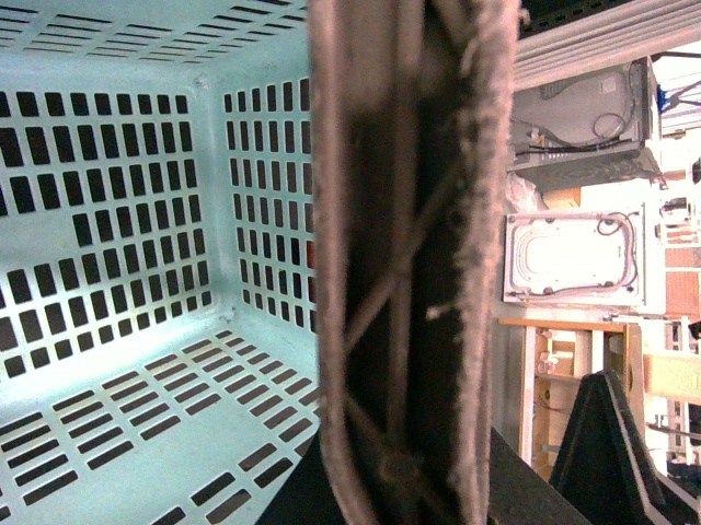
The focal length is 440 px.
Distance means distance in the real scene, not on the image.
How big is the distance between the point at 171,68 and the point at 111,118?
5.1 cm

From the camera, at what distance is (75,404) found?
28.0 cm

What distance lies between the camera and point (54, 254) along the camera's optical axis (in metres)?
0.269

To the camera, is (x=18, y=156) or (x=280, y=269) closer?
(x=18, y=156)

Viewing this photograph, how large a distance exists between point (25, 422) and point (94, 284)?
9.2 centimetres

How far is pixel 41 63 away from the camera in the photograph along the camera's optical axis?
9.41 inches

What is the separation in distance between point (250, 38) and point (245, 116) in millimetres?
67

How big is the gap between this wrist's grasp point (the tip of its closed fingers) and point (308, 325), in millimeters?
235

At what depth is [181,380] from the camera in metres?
0.309

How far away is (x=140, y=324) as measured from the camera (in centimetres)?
32.0

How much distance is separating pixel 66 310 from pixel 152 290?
0.186 feet

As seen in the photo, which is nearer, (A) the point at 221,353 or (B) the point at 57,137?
(B) the point at 57,137

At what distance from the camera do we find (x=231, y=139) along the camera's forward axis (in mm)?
320

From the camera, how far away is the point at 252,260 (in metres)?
0.348

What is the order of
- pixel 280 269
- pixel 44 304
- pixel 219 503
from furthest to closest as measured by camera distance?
pixel 280 269 → pixel 44 304 → pixel 219 503

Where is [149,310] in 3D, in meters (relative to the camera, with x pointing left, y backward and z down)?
(0.149, -0.323, 0.032)

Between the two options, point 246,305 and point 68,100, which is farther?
point 246,305

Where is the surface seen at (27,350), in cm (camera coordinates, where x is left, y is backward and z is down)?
(20.3, -27.2, 5.2)

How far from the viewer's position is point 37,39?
216mm

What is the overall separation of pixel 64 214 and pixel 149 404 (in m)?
0.132

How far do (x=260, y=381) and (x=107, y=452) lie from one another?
102 mm

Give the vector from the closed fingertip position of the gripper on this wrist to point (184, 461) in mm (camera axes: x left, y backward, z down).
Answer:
(104, -148, 90)

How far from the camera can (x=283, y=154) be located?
297 mm

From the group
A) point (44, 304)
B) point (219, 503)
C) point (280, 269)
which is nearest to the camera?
point (219, 503)

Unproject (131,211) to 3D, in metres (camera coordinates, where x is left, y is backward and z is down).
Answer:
(0.148, -0.296, -0.038)

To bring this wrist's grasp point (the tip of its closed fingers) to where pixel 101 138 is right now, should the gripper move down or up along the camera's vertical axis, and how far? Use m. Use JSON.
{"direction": "up", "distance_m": 0.102}
